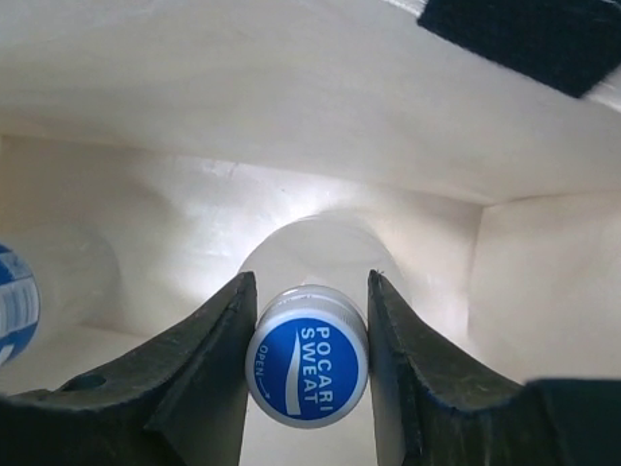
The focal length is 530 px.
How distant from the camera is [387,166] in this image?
0.922ft

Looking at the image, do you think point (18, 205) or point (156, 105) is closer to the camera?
point (156, 105)

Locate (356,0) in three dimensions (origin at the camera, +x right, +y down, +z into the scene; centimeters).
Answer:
(0.9, -4.8, 10.7)

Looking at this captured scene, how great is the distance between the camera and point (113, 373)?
0.081 m

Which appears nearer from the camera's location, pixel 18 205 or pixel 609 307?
pixel 609 307

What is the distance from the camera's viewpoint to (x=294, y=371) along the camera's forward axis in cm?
11.9

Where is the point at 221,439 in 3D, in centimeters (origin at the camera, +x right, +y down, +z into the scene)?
(-1.7, 4.0, 10.3)

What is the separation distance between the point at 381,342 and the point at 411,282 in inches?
9.54

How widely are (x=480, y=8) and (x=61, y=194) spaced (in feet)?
1.033

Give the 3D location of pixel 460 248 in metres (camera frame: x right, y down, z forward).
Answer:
(0.095, 0.010, 0.333)

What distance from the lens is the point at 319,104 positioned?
0.200 metres

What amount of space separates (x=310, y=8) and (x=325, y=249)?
0.219 meters

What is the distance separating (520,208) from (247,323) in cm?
18.7

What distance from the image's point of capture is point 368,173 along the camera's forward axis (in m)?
0.308

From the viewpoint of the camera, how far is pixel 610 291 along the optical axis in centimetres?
15.7

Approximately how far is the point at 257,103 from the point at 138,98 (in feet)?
0.161

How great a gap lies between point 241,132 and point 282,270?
0.311ft

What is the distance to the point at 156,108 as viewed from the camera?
23.5cm

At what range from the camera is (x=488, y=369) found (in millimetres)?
80

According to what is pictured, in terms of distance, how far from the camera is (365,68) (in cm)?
14.7

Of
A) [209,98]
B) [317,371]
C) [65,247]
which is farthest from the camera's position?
[65,247]

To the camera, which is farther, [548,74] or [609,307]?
[609,307]

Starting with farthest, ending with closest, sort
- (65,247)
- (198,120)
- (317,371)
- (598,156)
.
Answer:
1. (65,247)
2. (198,120)
3. (598,156)
4. (317,371)
